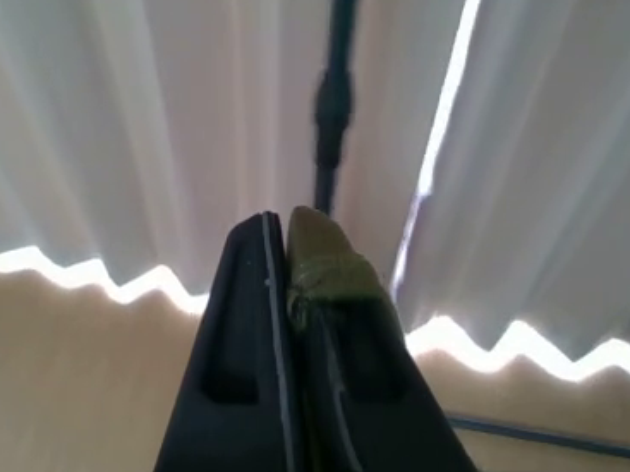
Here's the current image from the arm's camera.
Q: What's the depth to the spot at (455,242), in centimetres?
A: Depth: 102.3 cm.
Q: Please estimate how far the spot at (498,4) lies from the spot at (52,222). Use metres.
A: Somewhere around 0.976 m.
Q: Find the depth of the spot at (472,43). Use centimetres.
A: 72.0 cm.
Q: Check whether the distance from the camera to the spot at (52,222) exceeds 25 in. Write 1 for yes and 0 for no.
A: 1
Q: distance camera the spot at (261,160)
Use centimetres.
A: The spot at (261,160) sits about 93.2 cm away.
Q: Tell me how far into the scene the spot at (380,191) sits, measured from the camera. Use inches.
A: 37.3 in or so.
